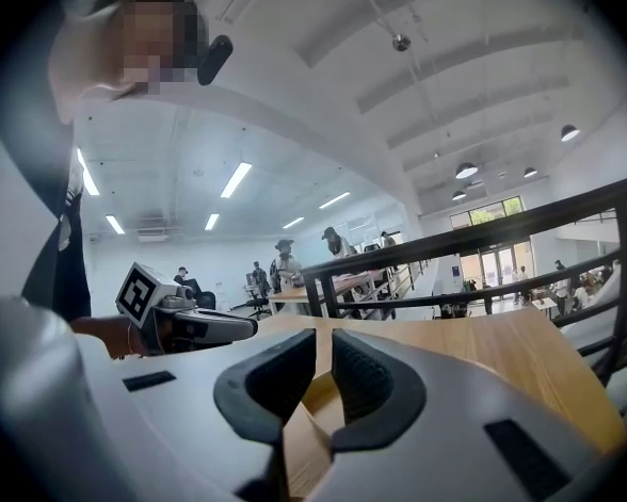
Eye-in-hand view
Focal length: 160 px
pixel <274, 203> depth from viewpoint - 5.51m.
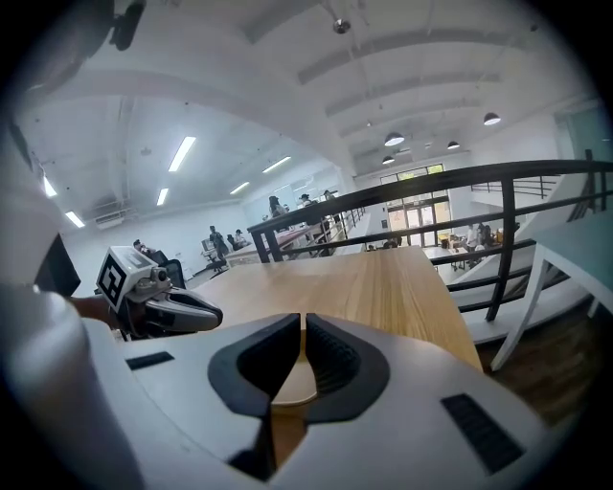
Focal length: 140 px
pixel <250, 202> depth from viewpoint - 6.34m.
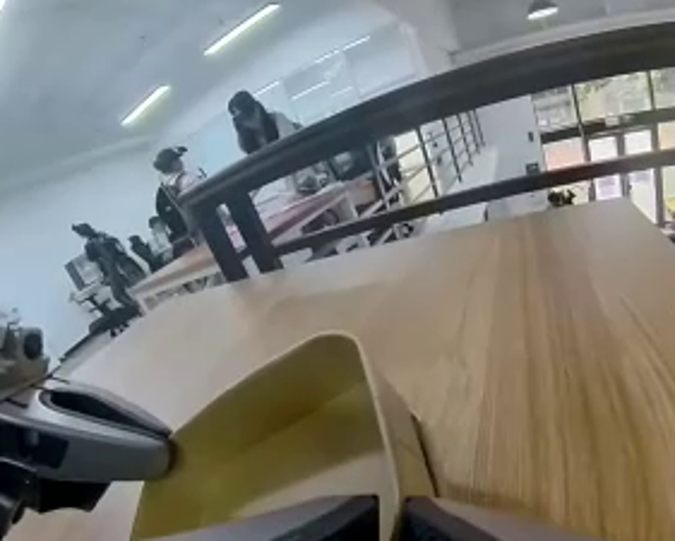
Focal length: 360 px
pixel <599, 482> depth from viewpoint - 0.14m.
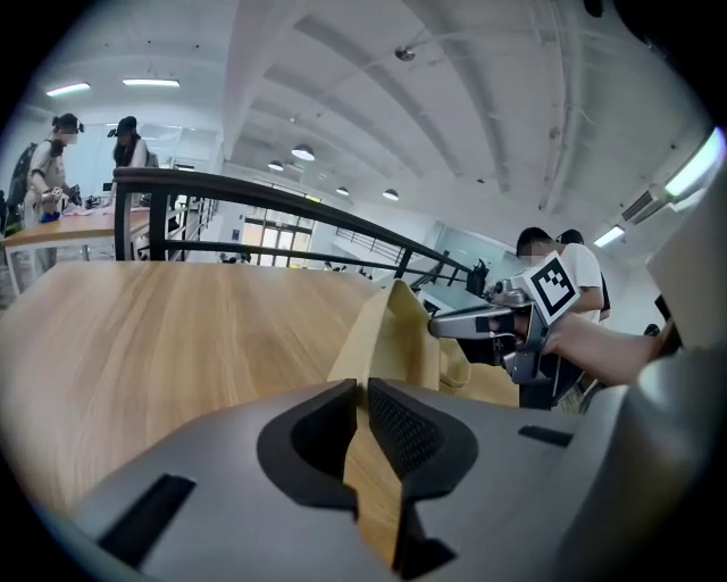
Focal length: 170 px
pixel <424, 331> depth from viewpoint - 0.21m.
